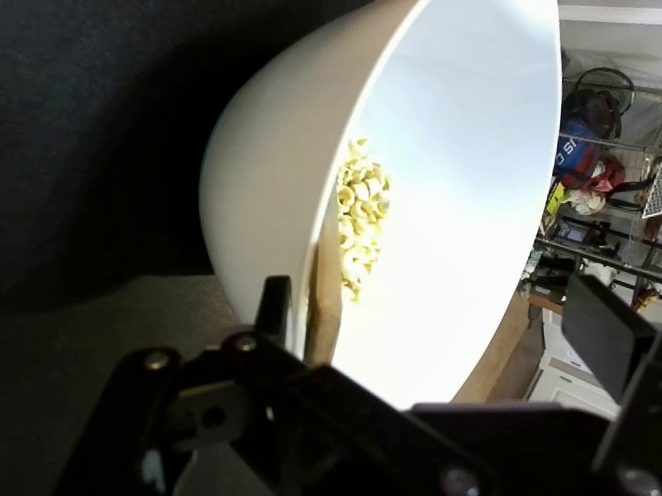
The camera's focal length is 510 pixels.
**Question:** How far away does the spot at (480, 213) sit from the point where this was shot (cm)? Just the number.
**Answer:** 41.1

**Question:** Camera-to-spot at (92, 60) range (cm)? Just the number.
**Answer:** 26.2

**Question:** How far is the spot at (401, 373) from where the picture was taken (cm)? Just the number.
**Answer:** 39.4

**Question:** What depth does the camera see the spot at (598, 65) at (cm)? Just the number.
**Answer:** 226.6

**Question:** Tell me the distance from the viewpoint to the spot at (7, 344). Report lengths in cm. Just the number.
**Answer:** 27.4

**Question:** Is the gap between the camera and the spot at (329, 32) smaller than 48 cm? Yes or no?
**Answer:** yes

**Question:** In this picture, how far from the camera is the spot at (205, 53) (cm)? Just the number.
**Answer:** 30.9

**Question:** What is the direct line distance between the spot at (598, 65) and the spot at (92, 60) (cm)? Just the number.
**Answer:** 251.1

